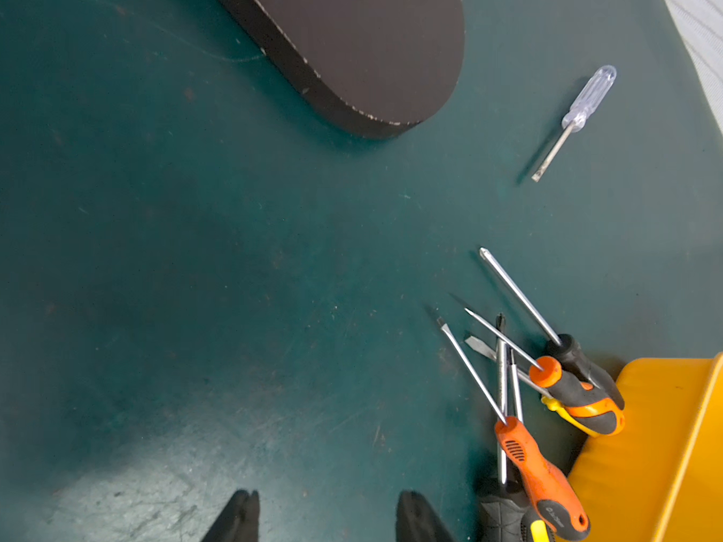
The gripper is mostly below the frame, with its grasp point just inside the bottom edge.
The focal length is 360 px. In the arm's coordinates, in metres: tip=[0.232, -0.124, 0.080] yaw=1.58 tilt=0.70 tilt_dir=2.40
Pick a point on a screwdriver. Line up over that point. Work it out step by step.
Screwdriver: pixel (564, 350)
Where the gripper would land: (246, 437)
Error right in the picture ≈ 0.220 m
Error up in the picture ≈ 0.028 m
Picture right, in the arm's axes = (cos(yaw), sin(yaw)) = (cos(1.58), sin(1.58)) = (-0.009, 1.000)
Picture up, in the arm's axes = (-sin(yaw), cos(yaw)) = (-1.000, -0.009)
Move = error right × picture right + error up × picture up = 0.220 × (-0.009, 1.000) + 0.028 × (-1.000, -0.009) = (-0.030, 0.220) m
New position = tip + move = (0.232, -0.124) + (-0.030, 0.220) = (0.202, 0.096) m
Length of the move = √((-0.030)² + 0.220²) = 0.222 m
Lined up already (within 0.02 m)? 0.222 ≥ 0.02, so no
